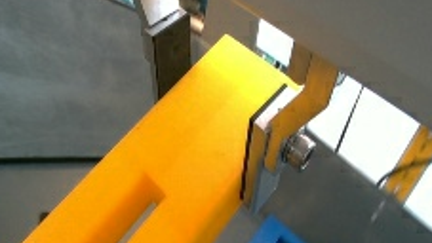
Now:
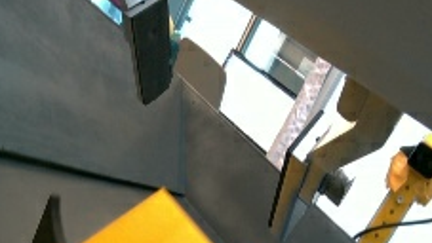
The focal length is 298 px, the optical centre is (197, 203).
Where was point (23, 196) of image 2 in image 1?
[45, 195]
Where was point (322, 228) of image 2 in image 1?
[342, 175]
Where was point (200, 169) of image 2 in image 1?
hidden
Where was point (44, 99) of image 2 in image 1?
[57, 102]
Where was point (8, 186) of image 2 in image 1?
[32, 189]
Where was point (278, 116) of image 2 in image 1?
hidden
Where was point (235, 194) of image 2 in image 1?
hidden
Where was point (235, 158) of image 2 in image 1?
hidden
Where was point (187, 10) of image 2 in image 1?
out of view
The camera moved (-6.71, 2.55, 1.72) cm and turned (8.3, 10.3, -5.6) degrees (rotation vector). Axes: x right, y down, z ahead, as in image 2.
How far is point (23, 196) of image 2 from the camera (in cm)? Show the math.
In image 1: (45, 195)
Lens distortion: small
With the camera's turn undone = (45, 195) rotated by (-8.3, -10.3, 5.6) degrees = (-31, 220)
Parallax in x = -31 - 23 = -54 px
Pixels from centre = -31 - 197 = -228 px
Depth = (focal length * move right - pixels from centre * move ahead) / parallax = (298 * (-6.71) - (-228) * 1.72) / (-54) = (-1999.58 - (-392.16)) / (-54) = -1607.42 / (-54) = 29.8 cm
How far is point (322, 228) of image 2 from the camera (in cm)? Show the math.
In image 1: (342, 175)
Lens distortion: small, but non-square pixels can throw off triangulation
Depth by eye: about 51.9 cm
